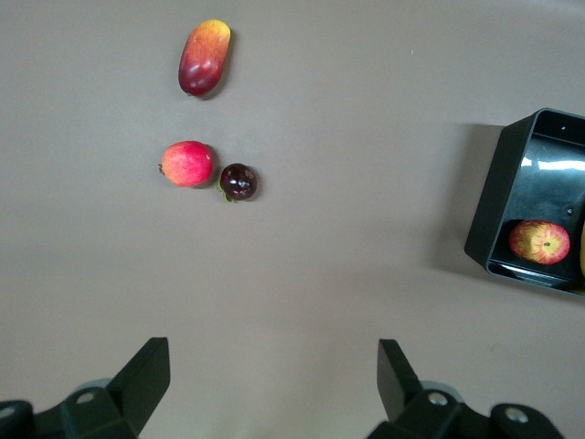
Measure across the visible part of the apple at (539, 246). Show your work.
Physical span ~ 6.6 cm
Endpoints: (539, 220), (539, 263)
Apparent span = 263 - 220 = 43 px
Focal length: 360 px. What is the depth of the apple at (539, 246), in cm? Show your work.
Depth = focal length * physical span / apparent span = 360 * 6.6 / 43 = 55.3 cm
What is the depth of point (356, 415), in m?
0.660
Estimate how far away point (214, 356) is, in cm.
66.0
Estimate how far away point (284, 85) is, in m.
0.587
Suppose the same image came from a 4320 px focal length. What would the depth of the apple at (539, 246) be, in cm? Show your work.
Depth = focal length * physical span / apparent span = 4320 * 6.6 / 43 = 663.1 cm
